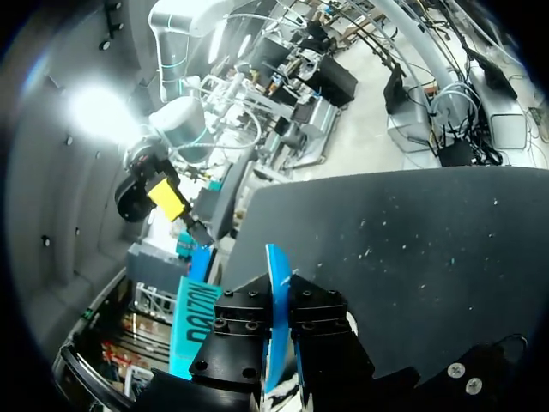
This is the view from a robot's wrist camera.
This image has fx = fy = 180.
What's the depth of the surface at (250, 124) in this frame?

351.3 cm

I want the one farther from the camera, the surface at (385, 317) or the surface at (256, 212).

the surface at (256, 212)

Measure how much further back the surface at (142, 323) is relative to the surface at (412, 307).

237.0 cm

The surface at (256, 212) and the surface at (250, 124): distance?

353.1 cm

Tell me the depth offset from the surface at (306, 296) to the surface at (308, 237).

20.3 cm

